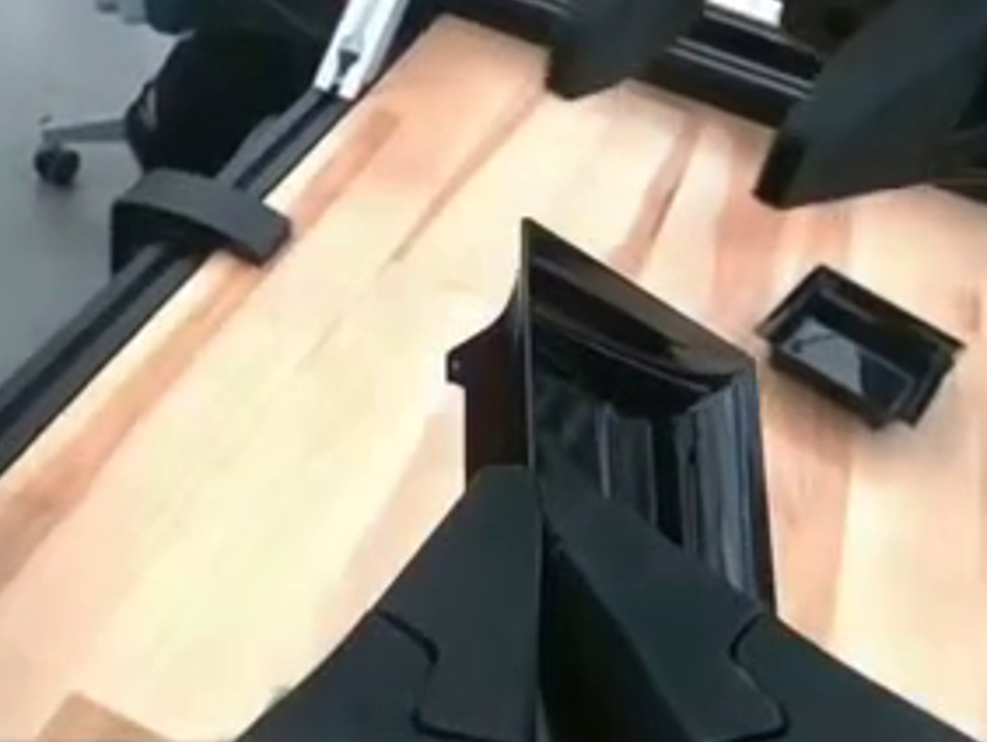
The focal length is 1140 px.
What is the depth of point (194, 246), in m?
0.420
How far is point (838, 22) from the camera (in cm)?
18.9
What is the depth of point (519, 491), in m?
0.100
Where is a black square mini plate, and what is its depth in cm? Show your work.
Pixel: (862, 351)
Edges: (782, 305), (936, 395)
Size in pixels = √((936 - 782)² + (395 - 305)²) = 178 px
True size ≈ 6.3 cm
Distance from the camera = focal length × true size / size in pixels = 1140 × 6.3 / 178 = 40.3 cm
